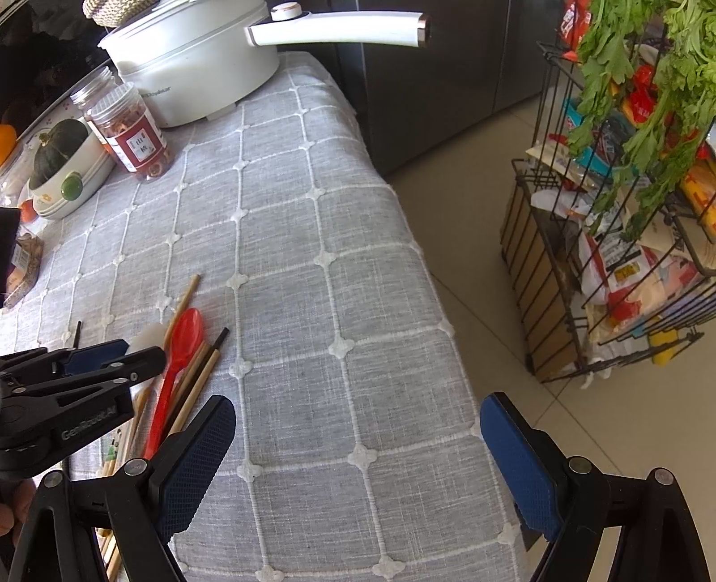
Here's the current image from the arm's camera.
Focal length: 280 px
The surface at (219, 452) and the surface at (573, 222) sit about 41.1cm from each other.
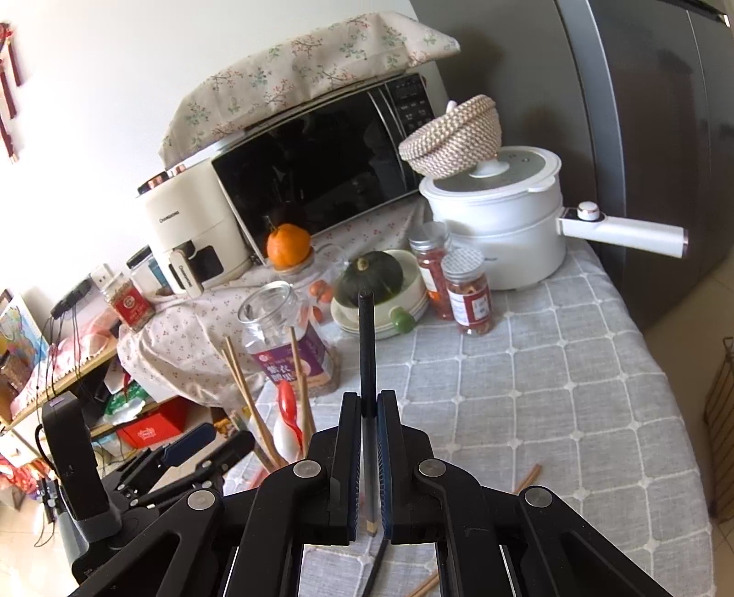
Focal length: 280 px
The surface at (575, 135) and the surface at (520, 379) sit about 45.7cm from each other.
